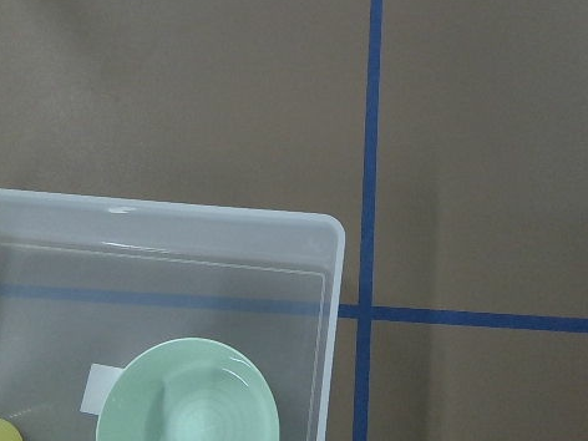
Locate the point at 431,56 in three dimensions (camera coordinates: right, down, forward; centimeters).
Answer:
(11.2, -13.4, 47.3)

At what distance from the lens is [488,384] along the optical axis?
397 millimetres

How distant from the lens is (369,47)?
481mm

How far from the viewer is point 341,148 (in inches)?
18.03

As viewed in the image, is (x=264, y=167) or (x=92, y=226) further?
(x=264, y=167)

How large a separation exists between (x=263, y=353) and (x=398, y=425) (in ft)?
0.345

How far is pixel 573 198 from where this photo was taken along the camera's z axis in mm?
427

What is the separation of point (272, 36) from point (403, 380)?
29.8 centimetres

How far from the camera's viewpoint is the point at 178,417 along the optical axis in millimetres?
412

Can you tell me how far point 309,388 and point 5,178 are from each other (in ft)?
0.993

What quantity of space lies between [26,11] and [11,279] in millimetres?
250

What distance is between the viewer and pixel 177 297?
437 mm

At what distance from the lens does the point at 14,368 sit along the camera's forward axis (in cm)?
43.4

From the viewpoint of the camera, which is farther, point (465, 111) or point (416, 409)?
point (465, 111)

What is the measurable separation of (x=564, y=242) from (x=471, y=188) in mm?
76

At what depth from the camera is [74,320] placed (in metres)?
0.440

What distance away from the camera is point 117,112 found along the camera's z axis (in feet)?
1.602

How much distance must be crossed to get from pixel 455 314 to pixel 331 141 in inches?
6.38

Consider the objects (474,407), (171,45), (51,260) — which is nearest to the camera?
(474,407)

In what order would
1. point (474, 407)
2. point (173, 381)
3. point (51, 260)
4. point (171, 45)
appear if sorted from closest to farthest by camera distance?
1. point (474, 407)
2. point (173, 381)
3. point (51, 260)
4. point (171, 45)

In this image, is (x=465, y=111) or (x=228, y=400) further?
(x=465, y=111)

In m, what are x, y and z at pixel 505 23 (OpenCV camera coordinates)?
(0.173, -0.162, 0.475)

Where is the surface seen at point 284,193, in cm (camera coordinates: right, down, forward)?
(-0.7, -2.1, 45.2)
